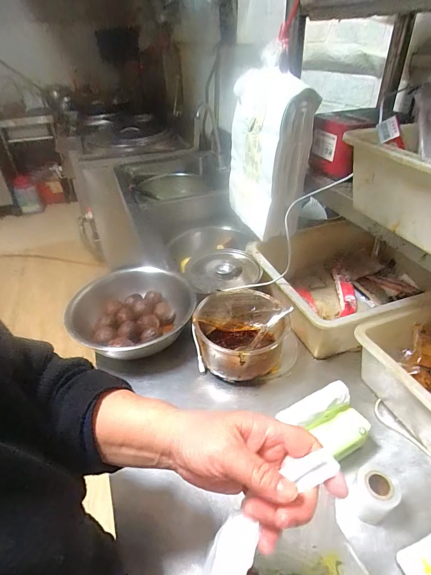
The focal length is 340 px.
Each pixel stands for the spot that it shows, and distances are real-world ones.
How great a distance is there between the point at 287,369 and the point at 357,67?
38.91 inches

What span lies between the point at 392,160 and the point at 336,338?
0.334 m

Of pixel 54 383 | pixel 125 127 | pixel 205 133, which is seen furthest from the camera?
pixel 125 127

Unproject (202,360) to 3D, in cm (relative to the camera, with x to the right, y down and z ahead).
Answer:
(-2.6, 14.2, 65.5)

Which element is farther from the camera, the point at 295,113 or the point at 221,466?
the point at 295,113

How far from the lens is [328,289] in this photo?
85.3 centimetres

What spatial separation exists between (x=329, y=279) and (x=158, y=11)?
210.6cm

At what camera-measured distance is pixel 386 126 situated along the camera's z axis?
0.457 m

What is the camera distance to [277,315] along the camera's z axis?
25.87 inches

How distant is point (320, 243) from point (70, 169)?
2190 mm

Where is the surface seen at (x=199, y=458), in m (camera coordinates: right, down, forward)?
(-0.012, 0.124, 0.245)

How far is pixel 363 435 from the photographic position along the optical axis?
0.495 meters

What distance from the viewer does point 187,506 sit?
0.473 m

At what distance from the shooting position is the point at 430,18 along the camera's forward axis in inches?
24.98

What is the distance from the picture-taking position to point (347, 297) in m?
0.815

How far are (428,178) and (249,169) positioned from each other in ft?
1.498

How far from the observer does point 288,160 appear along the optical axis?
0.668 meters

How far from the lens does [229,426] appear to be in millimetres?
252

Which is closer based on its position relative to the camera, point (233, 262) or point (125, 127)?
point (233, 262)

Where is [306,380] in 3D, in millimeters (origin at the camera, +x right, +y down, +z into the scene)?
(174, 178, 647)

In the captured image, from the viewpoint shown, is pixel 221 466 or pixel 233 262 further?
pixel 233 262

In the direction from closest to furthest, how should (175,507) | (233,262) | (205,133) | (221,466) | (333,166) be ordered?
1. (221,466)
2. (175,507)
3. (333,166)
4. (233,262)
5. (205,133)
